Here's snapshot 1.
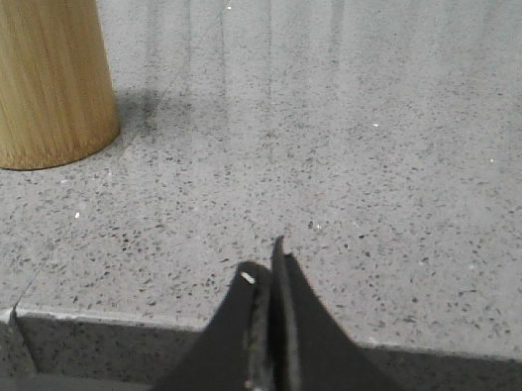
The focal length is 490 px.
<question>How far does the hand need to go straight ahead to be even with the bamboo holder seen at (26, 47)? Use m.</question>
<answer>~0.144 m.</answer>
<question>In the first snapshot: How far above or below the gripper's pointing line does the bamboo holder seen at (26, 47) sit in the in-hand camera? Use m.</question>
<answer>Up 0.040 m.</answer>
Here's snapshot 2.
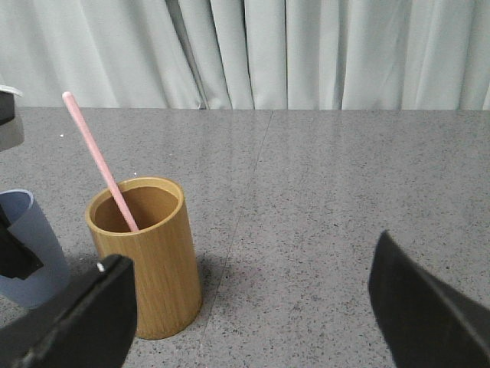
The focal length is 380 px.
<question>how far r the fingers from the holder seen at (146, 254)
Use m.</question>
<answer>~0.202 m.</answer>
